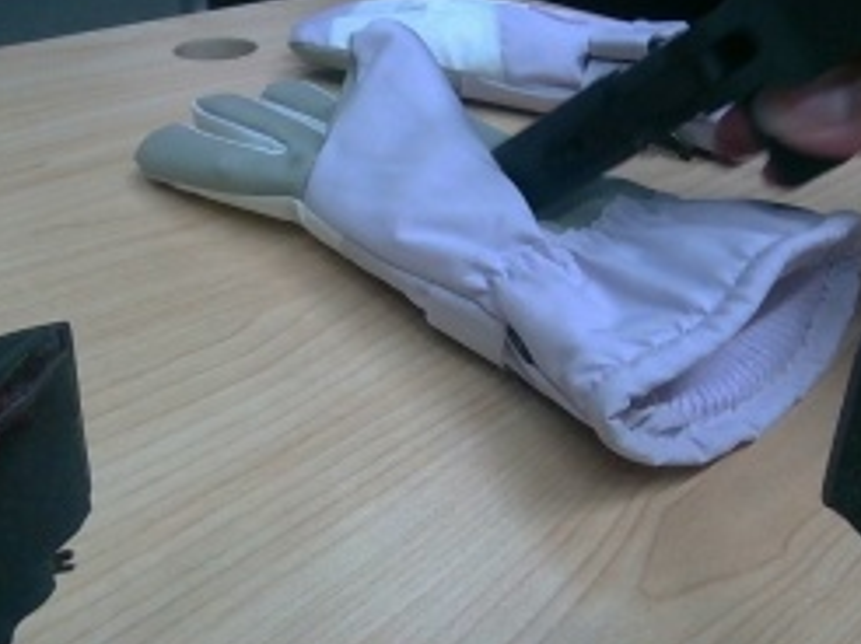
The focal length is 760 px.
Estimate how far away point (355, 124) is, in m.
0.243
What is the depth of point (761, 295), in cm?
17.4
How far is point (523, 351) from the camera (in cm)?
18.7
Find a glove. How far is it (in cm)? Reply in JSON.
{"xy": [659, 302], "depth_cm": 17.8}
